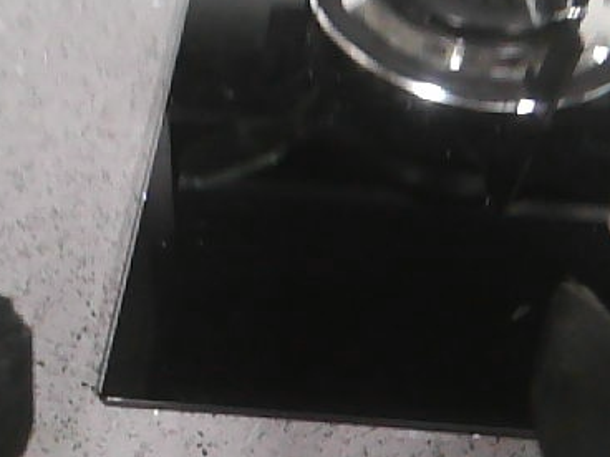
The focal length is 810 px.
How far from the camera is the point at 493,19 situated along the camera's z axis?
363 millimetres

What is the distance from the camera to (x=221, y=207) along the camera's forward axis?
325mm

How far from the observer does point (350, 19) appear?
0.384 m

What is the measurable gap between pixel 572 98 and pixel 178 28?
7.42 inches

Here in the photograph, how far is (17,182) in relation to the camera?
32.7 centimetres

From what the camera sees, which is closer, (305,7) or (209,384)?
(209,384)

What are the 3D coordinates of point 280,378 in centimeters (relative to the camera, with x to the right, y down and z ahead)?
(-0.8, 5.1, 28.3)

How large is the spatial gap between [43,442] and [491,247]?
17.8cm

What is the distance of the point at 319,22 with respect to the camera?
0.397 metres

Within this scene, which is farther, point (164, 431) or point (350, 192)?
point (350, 192)

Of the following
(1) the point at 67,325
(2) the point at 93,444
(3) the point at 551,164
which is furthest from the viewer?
(3) the point at 551,164

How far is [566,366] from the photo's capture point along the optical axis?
0.336ft

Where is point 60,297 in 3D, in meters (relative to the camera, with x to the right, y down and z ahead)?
(-0.089, 0.025, 0.297)

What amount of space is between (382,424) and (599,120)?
184 millimetres

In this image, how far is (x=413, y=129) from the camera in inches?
14.09

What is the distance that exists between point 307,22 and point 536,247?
0.525 feet

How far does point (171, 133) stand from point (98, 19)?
8.6 centimetres

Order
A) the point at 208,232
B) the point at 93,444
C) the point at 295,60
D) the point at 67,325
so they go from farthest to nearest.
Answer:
the point at 295,60 > the point at 208,232 > the point at 67,325 > the point at 93,444

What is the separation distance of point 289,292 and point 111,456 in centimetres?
8.4

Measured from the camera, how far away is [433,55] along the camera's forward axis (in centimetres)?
37.2

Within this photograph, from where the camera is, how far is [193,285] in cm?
30.3

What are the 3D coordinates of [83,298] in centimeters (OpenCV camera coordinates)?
(-8.0, 2.5, 29.8)

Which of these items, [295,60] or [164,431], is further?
[295,60]
